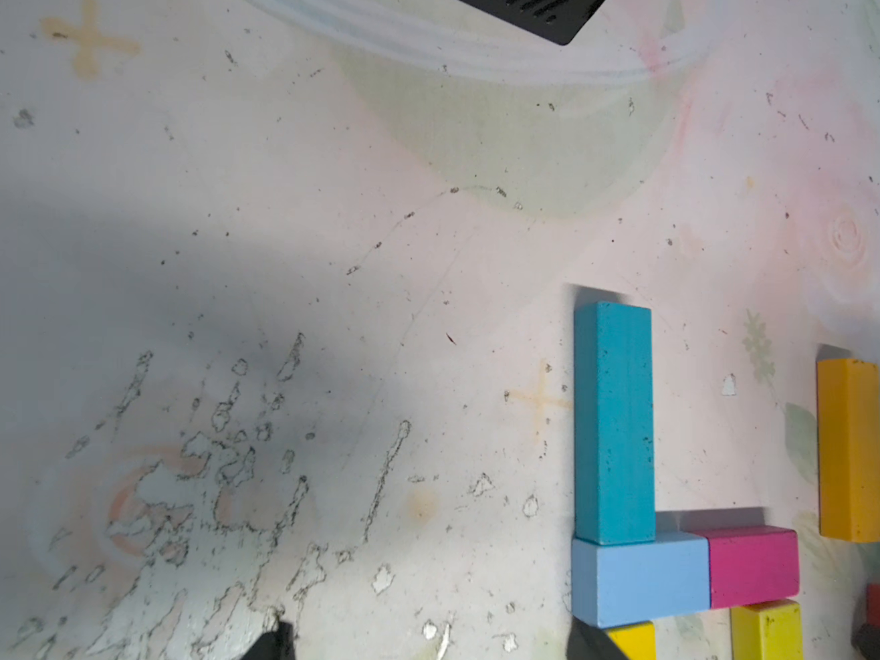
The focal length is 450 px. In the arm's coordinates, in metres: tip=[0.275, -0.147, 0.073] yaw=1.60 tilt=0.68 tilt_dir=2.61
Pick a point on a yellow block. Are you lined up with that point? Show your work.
Yellow block: at (852, 517)
Going straight down, the gripper lands at: (362, 547)
Offset right in the image: about 0.245 m
Offset up in the image: about -0.008 m, ignoring height (the point only appears above the landing spot because of the viewpoint)
Image right, in the arm's axes = (cos(yaw), sin(yaw)) = (cos(1.60), sin(1.60)) = (-0.029, 1.000)
Image up, in the arm's axes = (-sin(yaw), cos(yaw)) = (-1.000, -0.029)
Move = offset right * image right + offset up * image up = 0.245 * (-0.029, 1.000) + (-0.008) * (-1.000, -0.029) = (0.001, 0.245) m
New position = tip + move = (0.275, -0.147) + (0.001, 0.245) = (0.276, 0.098) m
Distance to move = sqrt(0.001^2 + 0.245^2) = 0.245 m
Lined up (within 0.02 m)? 0.245 >= 0.02, so no
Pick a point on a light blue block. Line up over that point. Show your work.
Light blue block: at (642, 582)
Going straight down, the gripper lands at: (362, 547)
Offset right in the image: about 0.105 m
Offset up in the image: about -0.019 m
Image right, in the arm's axes = (cos(yaw), sin(yaw)) = (cos(1.60), sin(1.60)) = (-0.029, 1.000)
Image up, in the arm's axes = (-sin(yaw), cos(yaw)) = (-1.000, -0.029)
Move = offset right * image right + offset up * image up = 0.105 * (-0.029, 1.000) + (-0.019) * (-1.000, -0.029) = (0.016, 0.106) m
New position = tip + move = (0.275, -0.147) + (0.016, 0.106) = (0.291, -0.041) m
Distance to move = sqrt(0.016^2 + 0.106^2) = 0.107 m
Already lined up (within 0.02 m)? 0.107 >= 0.02, so no
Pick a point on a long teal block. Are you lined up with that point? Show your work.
Long teal block: at (612, 328)
Going straight down, the gripper lands at: (362, 547)
Offset right in the image: about 0.095 m
Offset up in the image: about 0.072 m
Image right, in the arm's axes = (cos(yaw), sin(yaw)) = (cos(1.60), sin(1.60)) = (-0.029, 1.000)
Image up, in the arm's axes = (-sin(yaw), cos(yaw)) = (-1.000, -0.029)
Move = offset right * image right + offset up * image up = 0.095 * (-0.029, 1.000) + 0.072 * (-1.000, -0.029) = (-0.075, 0.093) m
New position = tip + move = (0.275, -0.147) + (-0.075, 0.093) = (0.200, -0.054) m
Distance to move = sqrt((-0.075)^2 + 0.093^2) = 0.119 m
Lined up (within 0.02 m)? 0.119 >= 0.02, so no
